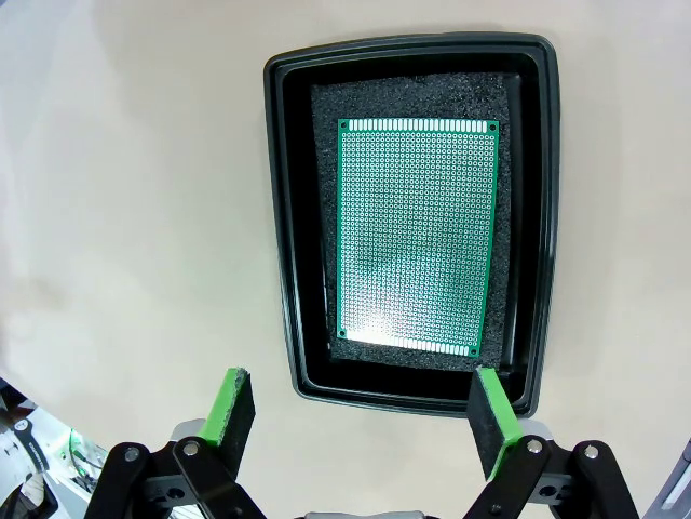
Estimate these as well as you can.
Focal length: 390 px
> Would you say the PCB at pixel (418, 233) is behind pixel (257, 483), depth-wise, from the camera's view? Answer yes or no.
No
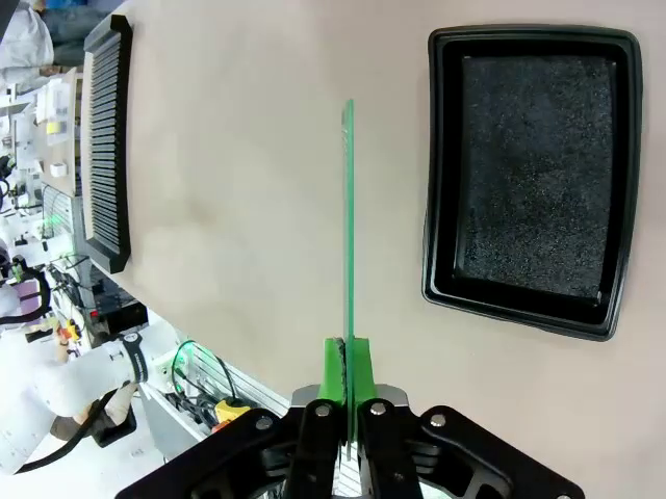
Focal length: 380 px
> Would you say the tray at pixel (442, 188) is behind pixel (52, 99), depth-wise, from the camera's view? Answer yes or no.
No
